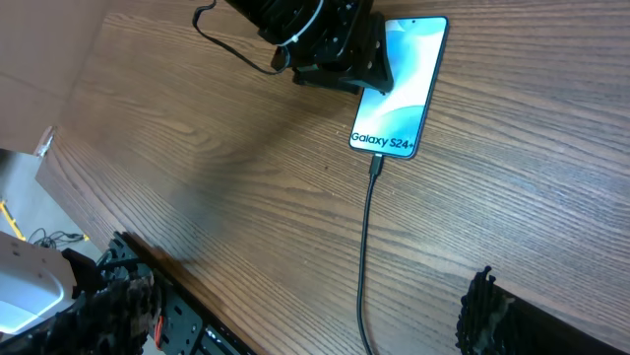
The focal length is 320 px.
The approach-axis offset between the TCP and the phone is 27.1 cm.
I need to move sideways to line up with the phone, and the move is 8.5 cm right.
